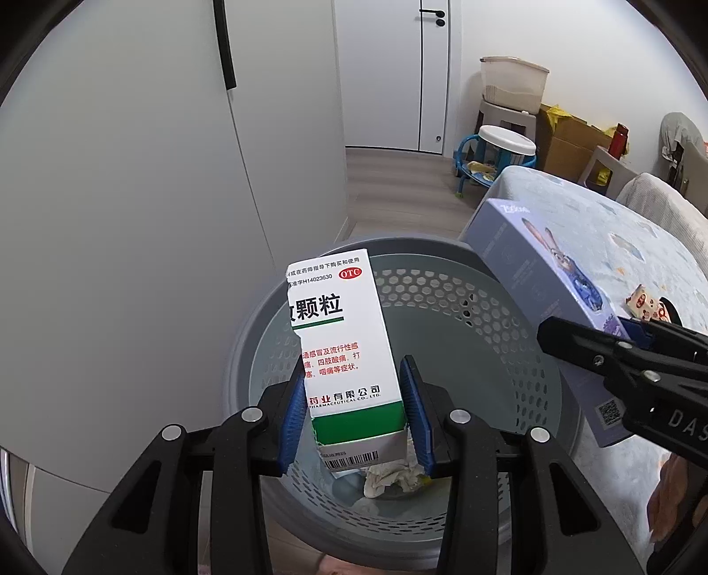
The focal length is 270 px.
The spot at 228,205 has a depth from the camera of 14.6 inches.
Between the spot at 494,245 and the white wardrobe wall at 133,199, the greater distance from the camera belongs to the white wardrobe wall at 133,199.
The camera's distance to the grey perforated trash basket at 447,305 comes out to 11.3 inches.
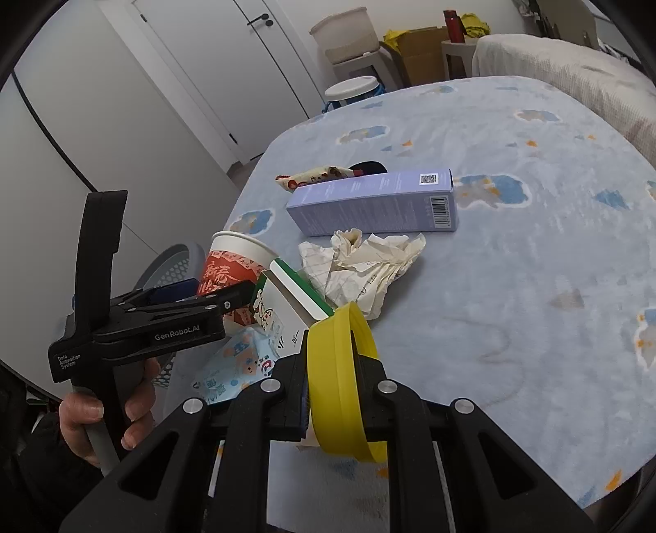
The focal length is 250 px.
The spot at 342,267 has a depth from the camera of 6.9 inches.
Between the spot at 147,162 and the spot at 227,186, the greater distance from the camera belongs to the spot at 227,186.
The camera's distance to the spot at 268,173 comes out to 16.5 inches.
